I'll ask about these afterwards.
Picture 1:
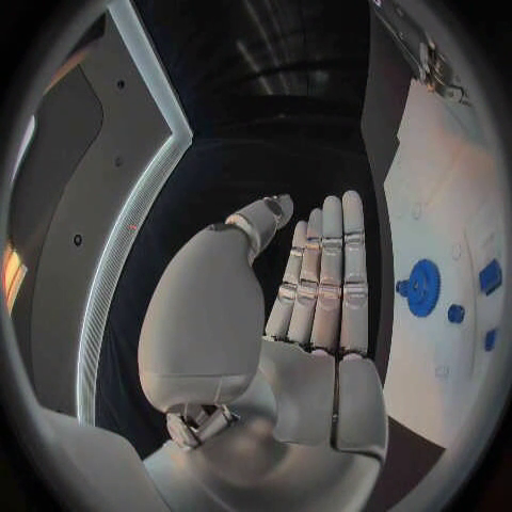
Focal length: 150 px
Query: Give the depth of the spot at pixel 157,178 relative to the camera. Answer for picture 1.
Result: 1.22 m.
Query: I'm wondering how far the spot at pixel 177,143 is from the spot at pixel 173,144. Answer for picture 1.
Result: 0.05 m.
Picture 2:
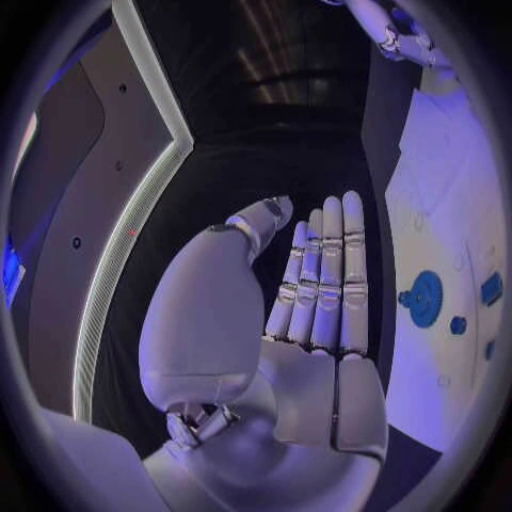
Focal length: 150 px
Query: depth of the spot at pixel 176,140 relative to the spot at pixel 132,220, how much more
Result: 0.17 m.
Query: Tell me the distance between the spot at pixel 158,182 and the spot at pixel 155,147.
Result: 0.32 m.
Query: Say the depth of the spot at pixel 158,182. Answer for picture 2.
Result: 1.23 m.
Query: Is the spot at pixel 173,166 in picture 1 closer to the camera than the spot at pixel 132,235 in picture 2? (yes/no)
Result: No.
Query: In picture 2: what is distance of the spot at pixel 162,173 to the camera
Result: 1.25 m.
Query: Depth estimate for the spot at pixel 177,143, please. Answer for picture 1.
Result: 1.29 m.
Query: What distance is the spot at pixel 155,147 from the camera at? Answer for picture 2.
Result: 1.14 m.
